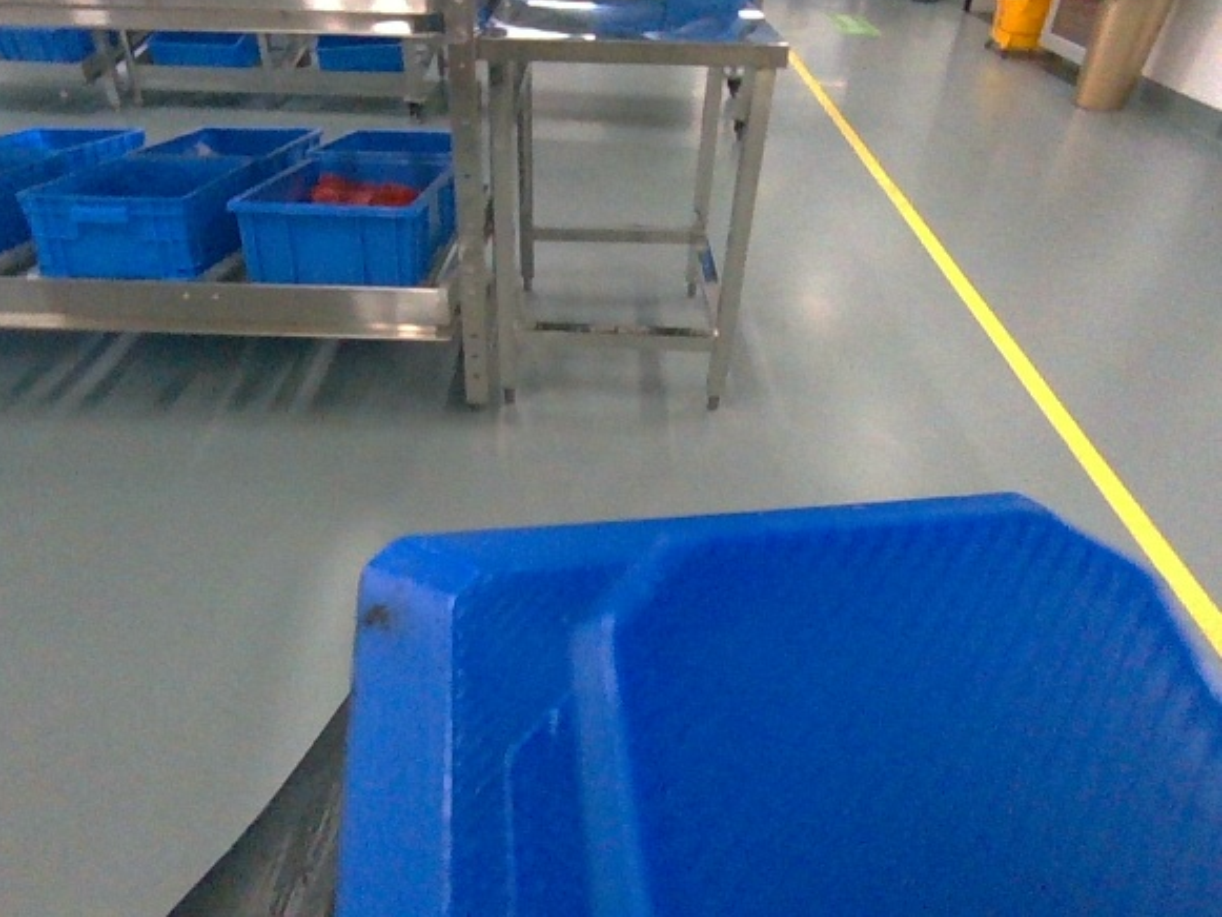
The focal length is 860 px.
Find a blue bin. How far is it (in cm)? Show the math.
Pixel: (299, 238)
Opposite edges: (238, 219), (444, 219)
Span in the image = 444 − 238 = 206 px
Physical span ≈ 39.0 cm
Distance = focal length × physical span / span in the image = 860 × 39.0 / 206 = 162.8 cm
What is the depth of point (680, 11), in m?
1.75
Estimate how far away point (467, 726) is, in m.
0.07
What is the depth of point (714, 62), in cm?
148.6
